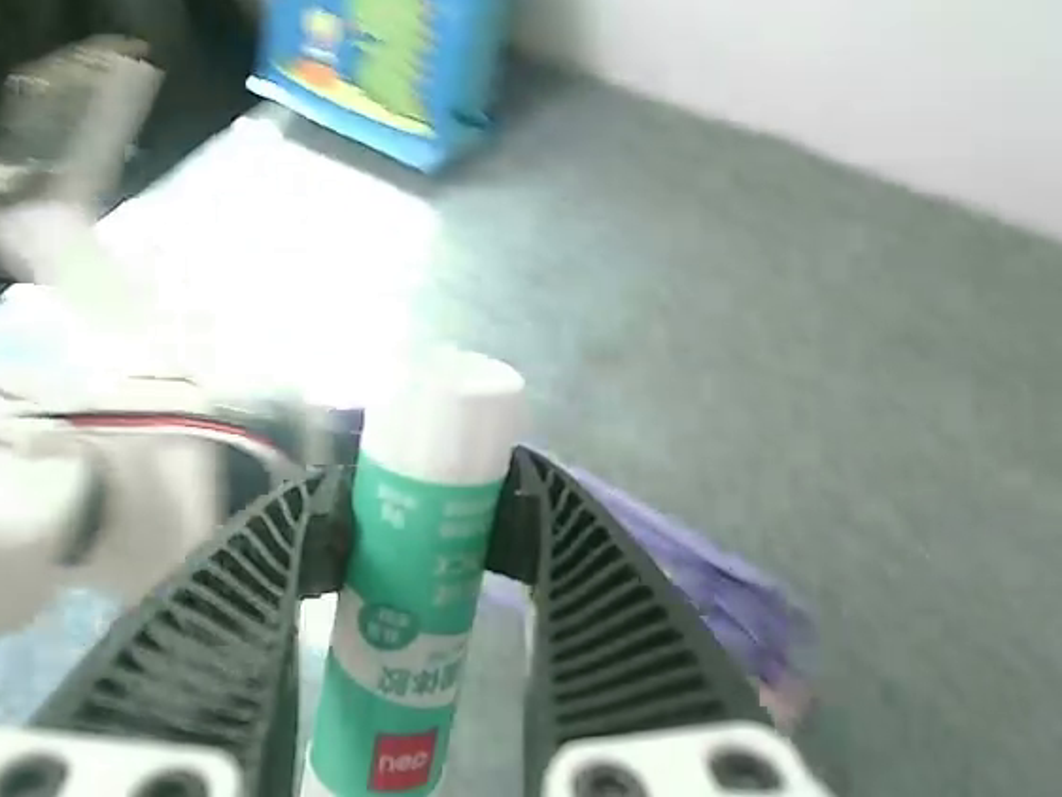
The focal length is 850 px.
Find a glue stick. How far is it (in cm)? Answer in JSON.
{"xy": [439, 439], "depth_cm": 11.7}
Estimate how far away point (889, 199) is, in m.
0.54
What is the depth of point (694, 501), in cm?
43.2
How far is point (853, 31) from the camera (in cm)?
49.5
